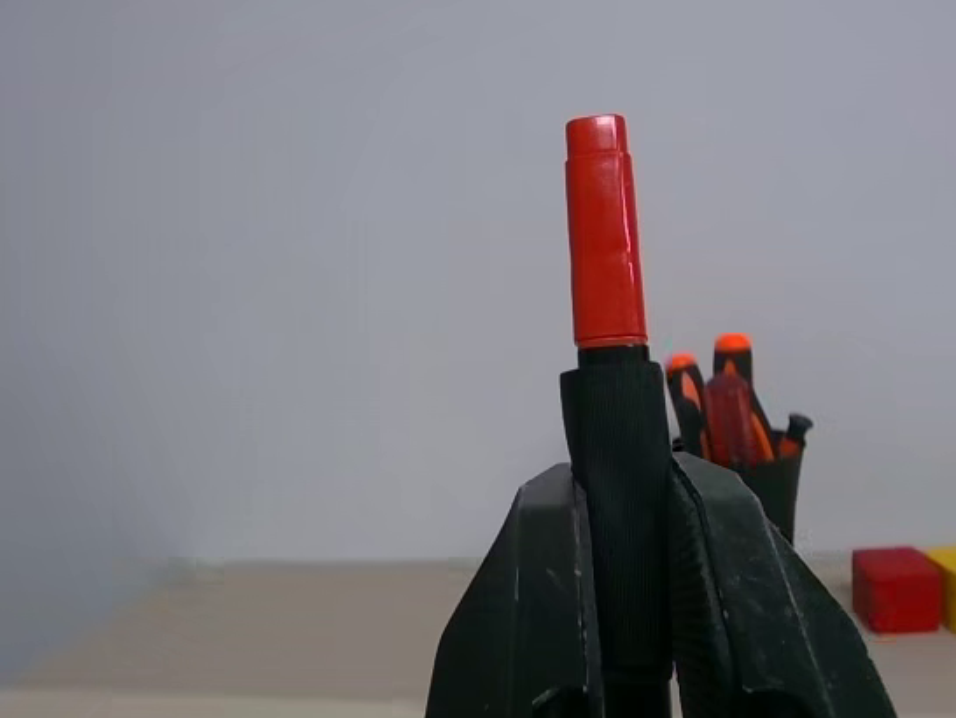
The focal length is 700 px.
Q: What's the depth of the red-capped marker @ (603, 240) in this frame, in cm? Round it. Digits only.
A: 10
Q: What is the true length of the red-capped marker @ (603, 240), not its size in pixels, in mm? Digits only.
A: 34
